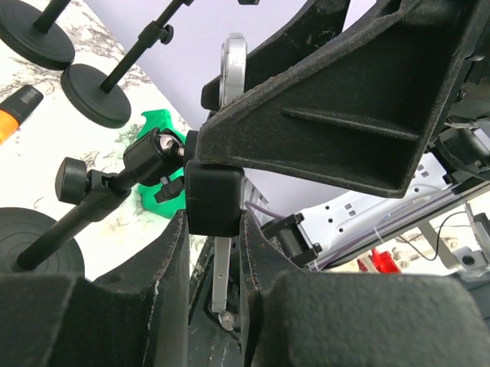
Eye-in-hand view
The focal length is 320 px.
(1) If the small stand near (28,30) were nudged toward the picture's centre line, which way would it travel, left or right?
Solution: Right.
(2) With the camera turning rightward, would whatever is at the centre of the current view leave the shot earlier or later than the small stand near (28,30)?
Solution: Later.
